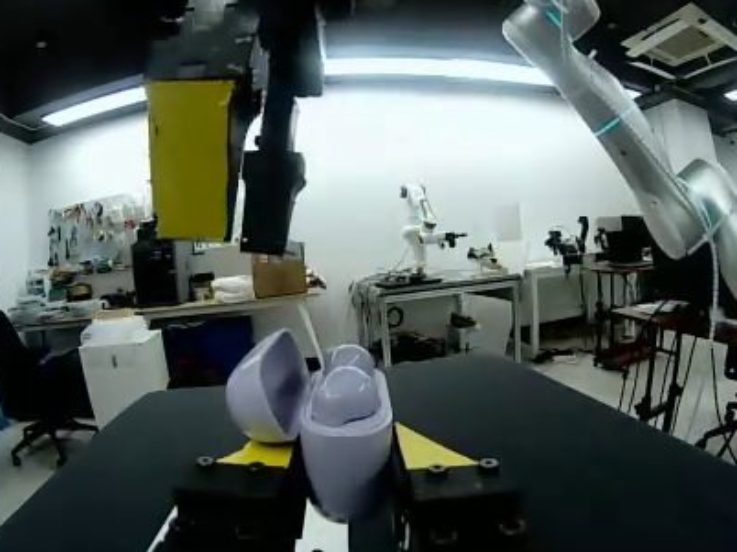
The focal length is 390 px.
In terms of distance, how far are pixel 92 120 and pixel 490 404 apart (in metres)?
3.980

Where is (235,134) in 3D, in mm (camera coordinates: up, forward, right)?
(40, 100, -37)

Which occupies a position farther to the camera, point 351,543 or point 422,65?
point 422,65

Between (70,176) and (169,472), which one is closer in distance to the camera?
(169,472)

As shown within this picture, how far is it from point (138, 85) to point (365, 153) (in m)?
1.972

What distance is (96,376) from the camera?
1.740 metres

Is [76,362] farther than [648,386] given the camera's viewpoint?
Yes

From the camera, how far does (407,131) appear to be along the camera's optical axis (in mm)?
3198

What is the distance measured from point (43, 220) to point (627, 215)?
599.0 centimetres

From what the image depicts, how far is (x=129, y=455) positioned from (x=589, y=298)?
12.659ft

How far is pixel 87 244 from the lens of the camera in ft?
9.134

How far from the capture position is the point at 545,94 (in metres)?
3.405

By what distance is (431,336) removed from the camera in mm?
3256

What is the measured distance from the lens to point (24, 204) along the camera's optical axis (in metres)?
2.642

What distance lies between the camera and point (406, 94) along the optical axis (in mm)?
3206

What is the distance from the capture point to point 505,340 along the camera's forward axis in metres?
2.783

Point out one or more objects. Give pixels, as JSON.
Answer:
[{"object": "case", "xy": [330, 402]}]

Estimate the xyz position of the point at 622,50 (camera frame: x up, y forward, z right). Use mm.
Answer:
(2131, 2608, 2420)
